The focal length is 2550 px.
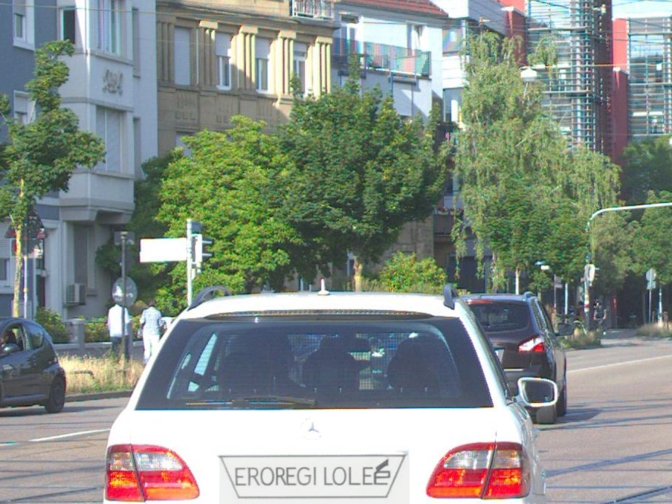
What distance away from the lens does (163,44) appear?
78508 millimetres

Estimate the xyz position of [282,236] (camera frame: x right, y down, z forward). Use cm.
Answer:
(-147, -45, 7126)

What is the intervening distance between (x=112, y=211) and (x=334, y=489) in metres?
62.9

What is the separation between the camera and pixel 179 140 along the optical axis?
79606 millimetres

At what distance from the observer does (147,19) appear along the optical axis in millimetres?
74762

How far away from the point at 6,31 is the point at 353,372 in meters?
58.3

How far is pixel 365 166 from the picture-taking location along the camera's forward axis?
64843 mm

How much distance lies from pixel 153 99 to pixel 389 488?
6596cm

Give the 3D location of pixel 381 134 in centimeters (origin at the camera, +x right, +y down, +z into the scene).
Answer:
(117, -300, 6562)

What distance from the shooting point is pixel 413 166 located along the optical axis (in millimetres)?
65176

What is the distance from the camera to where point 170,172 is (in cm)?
7874

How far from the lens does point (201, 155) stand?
7730 centimetres

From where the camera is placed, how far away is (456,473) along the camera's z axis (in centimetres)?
917

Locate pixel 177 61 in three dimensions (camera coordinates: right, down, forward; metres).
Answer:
(-4.92, -5.88, 79.75)

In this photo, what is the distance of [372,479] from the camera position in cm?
922

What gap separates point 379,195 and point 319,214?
6.56 ft
